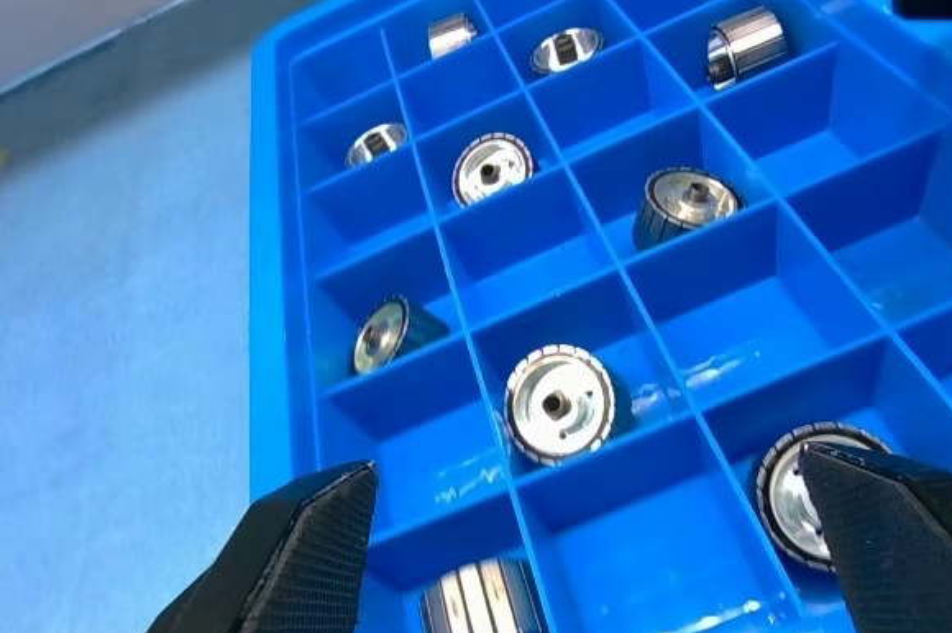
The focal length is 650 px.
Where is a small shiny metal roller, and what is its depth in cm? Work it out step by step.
Location: (567, 48)
Edge pixels: (532, 63), (600, 34)
Size in the image = √((600 − 532)² + (63 − 34)²) = 74 px
Real size ≈ 3.2 cm
Distance = focal length × real size ÷ size in the image = 650 × 3.2 ÷ 74 = 28.1 cm
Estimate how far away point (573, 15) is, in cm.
27.9
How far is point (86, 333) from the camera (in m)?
0.319
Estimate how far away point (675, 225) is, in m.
0.205
